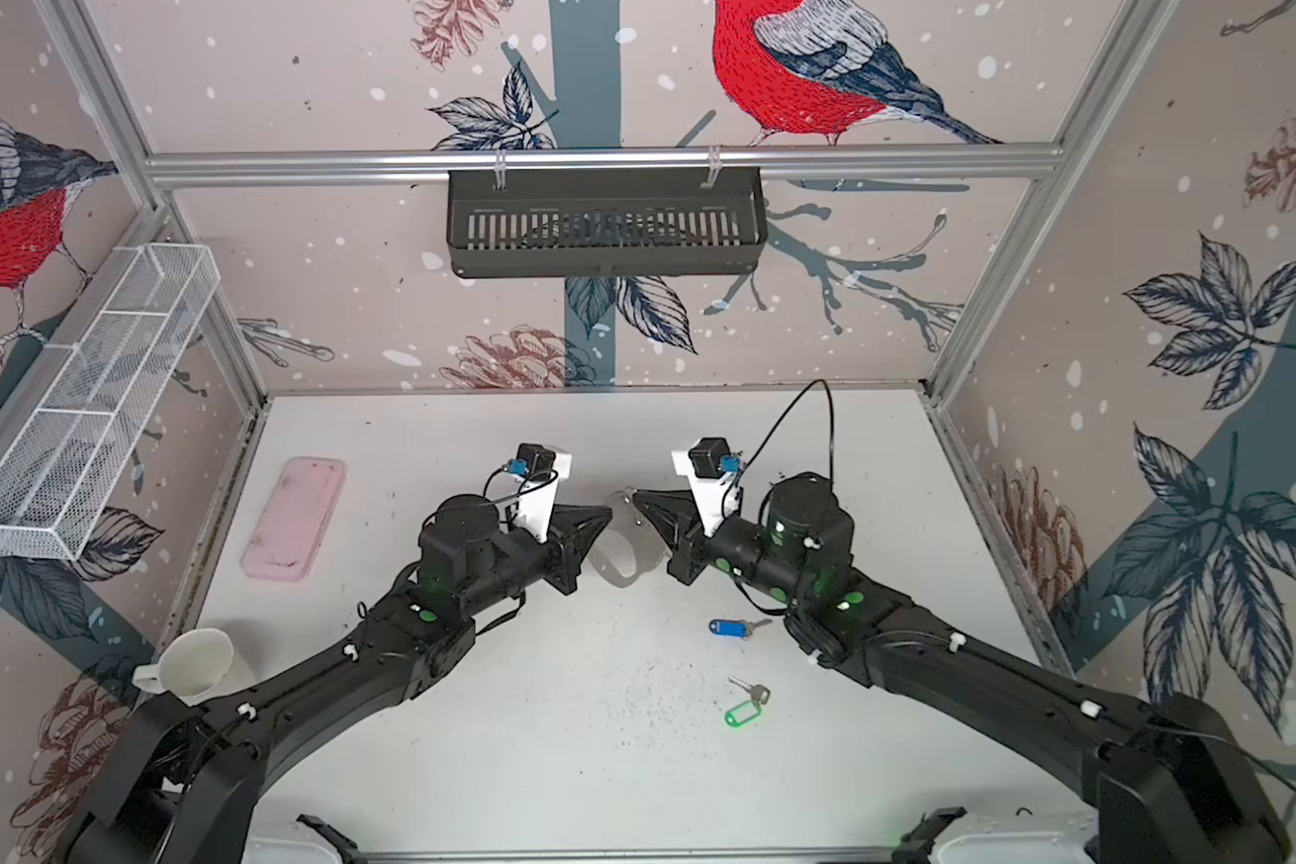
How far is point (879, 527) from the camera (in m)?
1.066
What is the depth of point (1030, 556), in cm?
104.4
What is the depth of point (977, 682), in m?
0.516
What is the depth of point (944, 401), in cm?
127.4
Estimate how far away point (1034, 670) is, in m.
0.511
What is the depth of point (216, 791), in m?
0.421
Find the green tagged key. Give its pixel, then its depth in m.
(743, 713), 0.883 m
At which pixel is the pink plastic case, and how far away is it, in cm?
(285, 543), 103.0 cm
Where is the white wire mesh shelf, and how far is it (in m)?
(125, 344), 0.879 m
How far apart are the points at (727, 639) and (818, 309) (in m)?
0.572
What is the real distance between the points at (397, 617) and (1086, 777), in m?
0.508
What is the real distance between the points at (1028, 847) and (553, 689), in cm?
51.2
